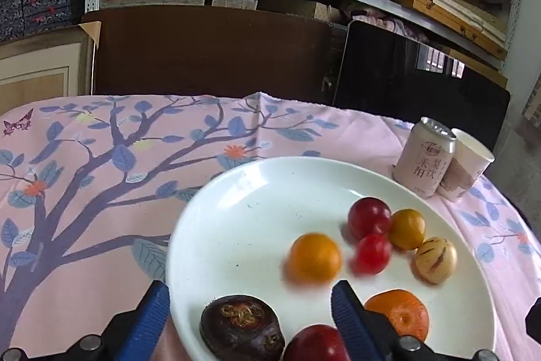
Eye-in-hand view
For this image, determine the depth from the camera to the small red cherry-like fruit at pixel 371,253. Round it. 21 cm
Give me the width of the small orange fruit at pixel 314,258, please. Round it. 4 cm
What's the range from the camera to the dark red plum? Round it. 22 cm
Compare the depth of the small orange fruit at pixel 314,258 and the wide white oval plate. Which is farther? The wide white oval plate
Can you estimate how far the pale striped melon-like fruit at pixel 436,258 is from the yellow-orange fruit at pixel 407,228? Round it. 4 cm
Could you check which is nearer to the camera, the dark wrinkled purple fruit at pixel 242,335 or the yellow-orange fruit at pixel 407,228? The dark wrinkled purple fruit
